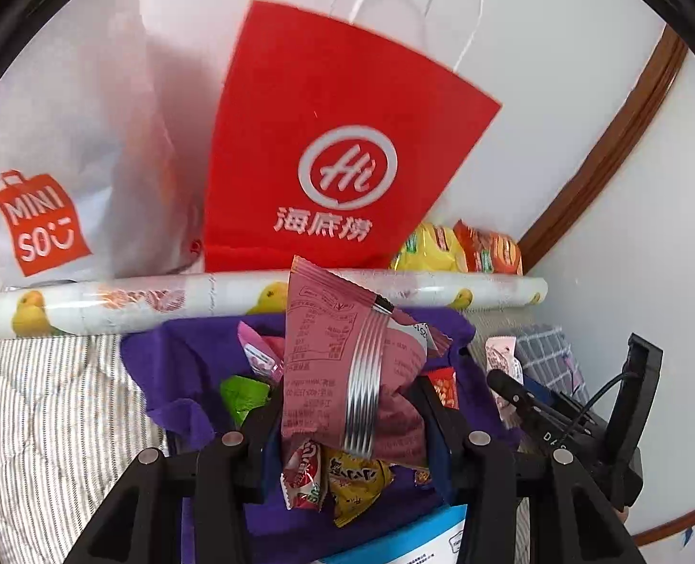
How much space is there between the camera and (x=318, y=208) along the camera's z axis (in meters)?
0.26

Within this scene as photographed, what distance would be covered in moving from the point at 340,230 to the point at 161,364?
20.6cm

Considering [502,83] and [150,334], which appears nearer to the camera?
[150,334]

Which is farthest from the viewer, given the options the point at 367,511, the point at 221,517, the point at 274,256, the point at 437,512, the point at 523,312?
the point at 523,312

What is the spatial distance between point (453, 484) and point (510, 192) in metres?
0.59

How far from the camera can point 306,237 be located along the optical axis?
11.34 inches

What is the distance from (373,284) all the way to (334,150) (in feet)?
0.46

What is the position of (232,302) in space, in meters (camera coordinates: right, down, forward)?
(-0.097, 0.016, 0.235)

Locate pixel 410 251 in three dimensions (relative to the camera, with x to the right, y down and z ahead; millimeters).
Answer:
(85, -41, 391)

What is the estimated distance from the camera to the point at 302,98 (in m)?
0.17

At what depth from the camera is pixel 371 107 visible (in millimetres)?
190

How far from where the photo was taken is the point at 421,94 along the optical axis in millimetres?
188

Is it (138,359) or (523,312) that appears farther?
(523,312)

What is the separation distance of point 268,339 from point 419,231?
281mm

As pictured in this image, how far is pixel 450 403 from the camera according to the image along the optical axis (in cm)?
27.5

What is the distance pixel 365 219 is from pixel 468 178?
0.28m

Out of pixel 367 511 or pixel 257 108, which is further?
pixel 367 511

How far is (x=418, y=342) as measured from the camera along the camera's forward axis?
102 mm

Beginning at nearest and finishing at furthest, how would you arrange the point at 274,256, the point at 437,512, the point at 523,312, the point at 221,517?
the point at 221,517 < the point at 437,512 < the point at 274,256 < the point at 523,312

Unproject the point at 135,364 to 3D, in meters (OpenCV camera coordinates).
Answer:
(-0.184, 0.067, 0.198)

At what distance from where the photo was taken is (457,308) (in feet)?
1.22

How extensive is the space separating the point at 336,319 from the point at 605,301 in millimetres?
699

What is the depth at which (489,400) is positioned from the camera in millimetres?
292
